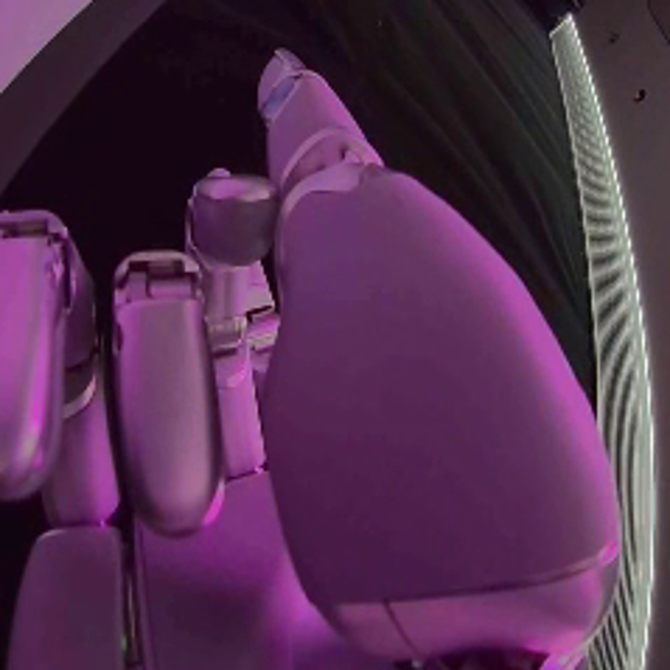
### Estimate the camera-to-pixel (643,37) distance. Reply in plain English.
Its depth is about 157.0 centimetres.

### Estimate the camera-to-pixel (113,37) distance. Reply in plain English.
Its depth is about 28.0 centimetres.

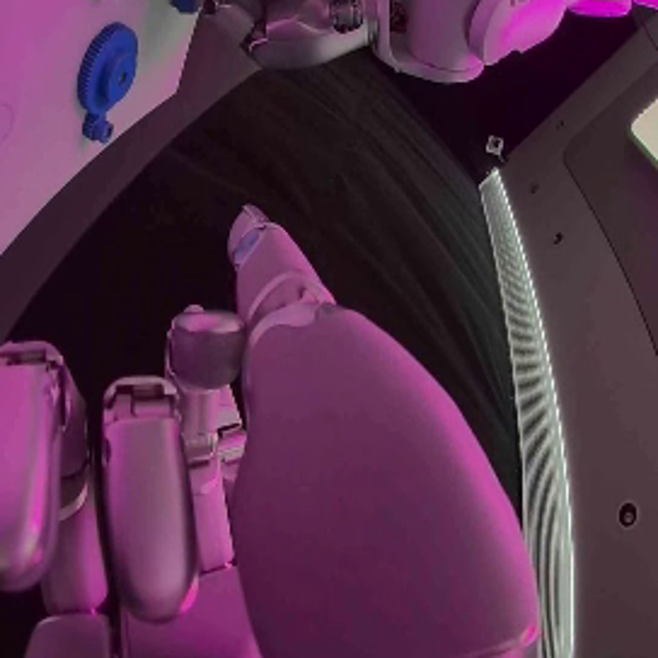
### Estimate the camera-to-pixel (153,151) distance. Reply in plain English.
Its depth is about 38.5 centimetres.

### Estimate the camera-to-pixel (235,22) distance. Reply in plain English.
Its depth is about 38.6 centimetres.

